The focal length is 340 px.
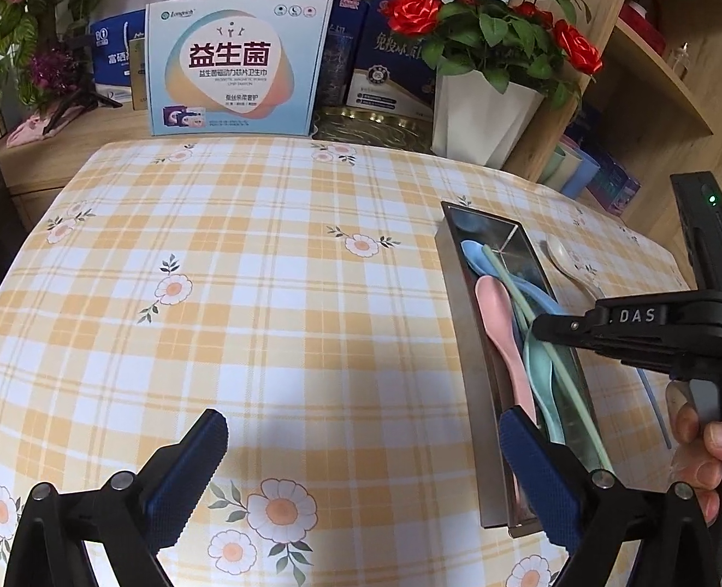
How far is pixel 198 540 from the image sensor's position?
0.131m

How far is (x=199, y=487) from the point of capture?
77 mm

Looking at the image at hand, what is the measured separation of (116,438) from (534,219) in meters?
0.527

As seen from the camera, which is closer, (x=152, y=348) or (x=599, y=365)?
(x=152, y=348)

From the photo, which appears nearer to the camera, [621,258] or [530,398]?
[530,398]

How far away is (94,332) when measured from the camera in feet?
0.628

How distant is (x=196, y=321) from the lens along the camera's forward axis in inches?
8.66

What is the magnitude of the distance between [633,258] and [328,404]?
61.6 centimetres

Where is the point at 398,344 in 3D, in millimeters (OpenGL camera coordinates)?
(28, -37, -245)

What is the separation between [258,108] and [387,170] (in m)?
0.233

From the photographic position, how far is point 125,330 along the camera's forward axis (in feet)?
0.656

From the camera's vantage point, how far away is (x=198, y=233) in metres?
0.276

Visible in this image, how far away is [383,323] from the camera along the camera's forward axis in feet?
0.834

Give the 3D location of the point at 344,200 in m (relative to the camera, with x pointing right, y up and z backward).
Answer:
(-0.018, 0.098, -0.348)

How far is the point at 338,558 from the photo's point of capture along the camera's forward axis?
0.467 ft

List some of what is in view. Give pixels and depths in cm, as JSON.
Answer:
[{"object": "table", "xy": [254, 278], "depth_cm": 25.6}]

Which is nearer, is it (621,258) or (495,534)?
(495,534)

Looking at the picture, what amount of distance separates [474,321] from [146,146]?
0.457 m
